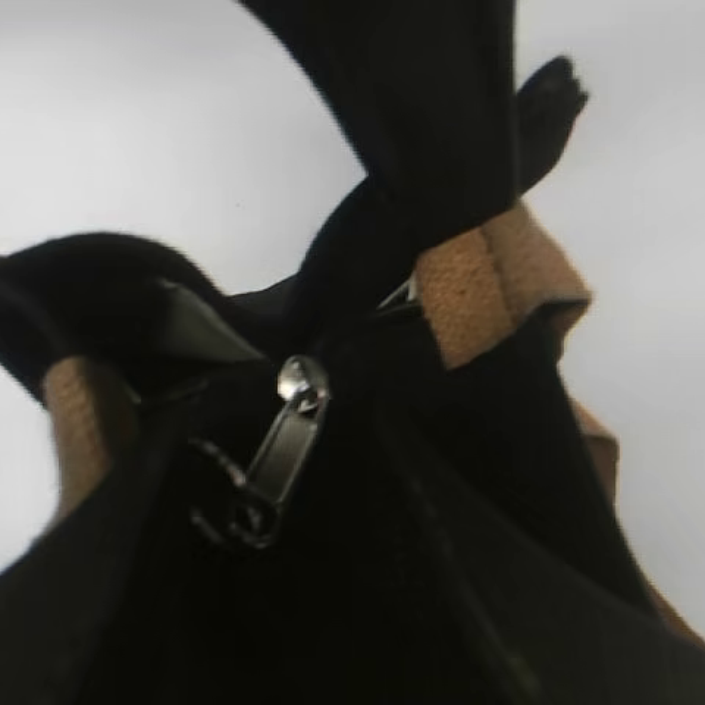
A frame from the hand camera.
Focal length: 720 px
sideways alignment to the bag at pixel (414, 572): 0.016m right
